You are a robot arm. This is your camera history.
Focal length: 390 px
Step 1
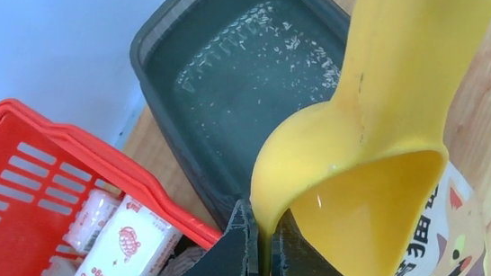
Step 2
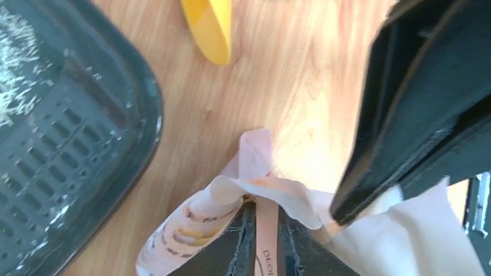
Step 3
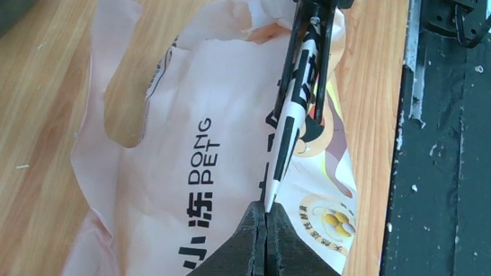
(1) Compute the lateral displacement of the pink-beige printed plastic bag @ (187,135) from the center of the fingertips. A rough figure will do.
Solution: left 36mm
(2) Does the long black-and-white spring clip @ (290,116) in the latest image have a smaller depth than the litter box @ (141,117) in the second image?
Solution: yes
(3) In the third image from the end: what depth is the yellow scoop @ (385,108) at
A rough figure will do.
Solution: about 112mm
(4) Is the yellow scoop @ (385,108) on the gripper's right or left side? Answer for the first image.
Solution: right
